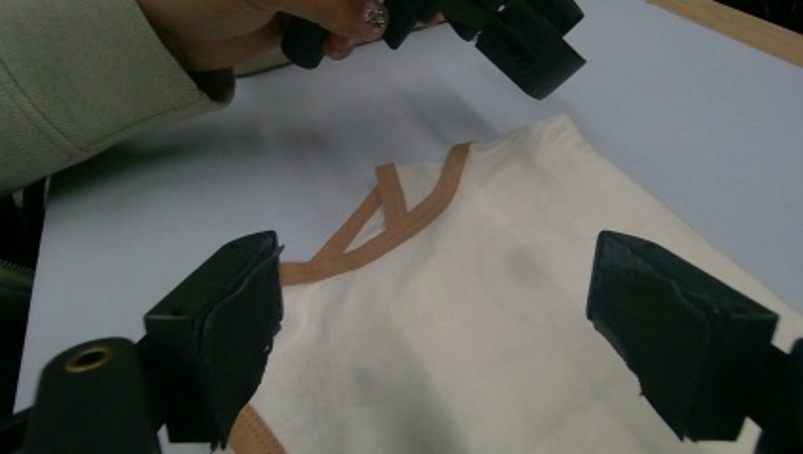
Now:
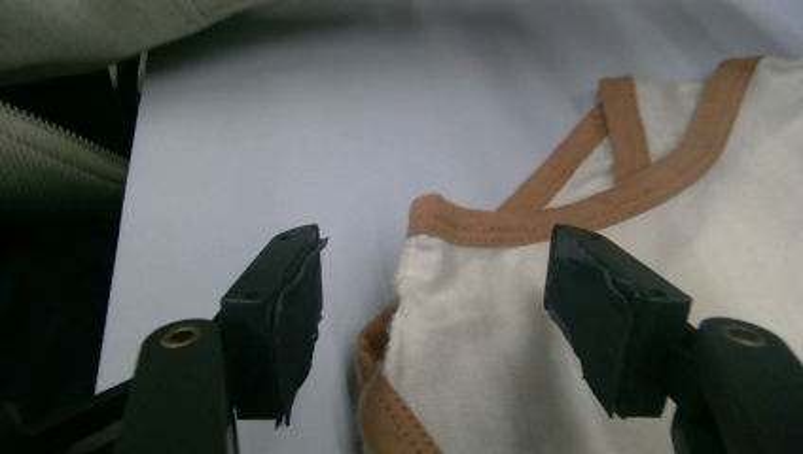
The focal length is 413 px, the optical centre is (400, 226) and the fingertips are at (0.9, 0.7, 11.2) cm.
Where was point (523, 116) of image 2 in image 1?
[328, 198]
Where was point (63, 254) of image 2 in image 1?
out of view
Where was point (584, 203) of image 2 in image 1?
[367, 245]
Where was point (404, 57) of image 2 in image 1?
[249, 167]
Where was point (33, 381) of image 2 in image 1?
out of view
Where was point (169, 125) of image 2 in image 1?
[71, 235]
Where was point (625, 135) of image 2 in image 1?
[392, 200]
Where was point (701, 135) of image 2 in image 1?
[438, 193]
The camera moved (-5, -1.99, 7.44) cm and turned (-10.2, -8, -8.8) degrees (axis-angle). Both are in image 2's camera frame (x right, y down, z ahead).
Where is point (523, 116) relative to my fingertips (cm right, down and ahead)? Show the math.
Match in image 1: (328, 198)
Lens distortion: small
Corrected for the turn = (328, 198) rotated by (10.2, 8, 8.8) degrees = (396, 117)
Shift in x = 396 − 523 = -127 px
Pixels from centre = 396 − 400 = -4 px
Depth = (focal length × move right − pixels from centre × move ahead) ÷ shift = (413 × (-5) − (-4) × 7.44) ÷ (-127) = (-2065 − (-29.76)) ÷ (-127) = -2035.24 ÷ (-127) = 16.0 cm
Right of the camera = (x − centre x) × depth ÷ focal length = (523 − 400) × 16.0 ÷ 413 = 4.8 cm
Down from the camera = (y − centre y) × depth ÷ focal length = (116 − 226) × 16.0 ÷ 413 = -4.3 cm
Offset = (right, down, depth) − fingertips = (4.8, -4.3, 16.0) − (0.9, 0.7, 11.2) = (3.9, -5.0, 4.8) cm
Between the fingers? no
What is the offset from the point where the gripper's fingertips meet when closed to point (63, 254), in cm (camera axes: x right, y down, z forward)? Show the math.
Match in image 1: out of view, so can't triangulate
Depth ≈ 19.5 cm
Right of the camera ≈ -16.1 cm
Down from the camera ≈ 1.3 cm
Offset = (right, down, depth) − fingertips = (-16.1, 1.3, 19.5) − (0.9, 0.7, 11.2) = (-17.0, 0.6, 8.3) cm
Between the fingers? no
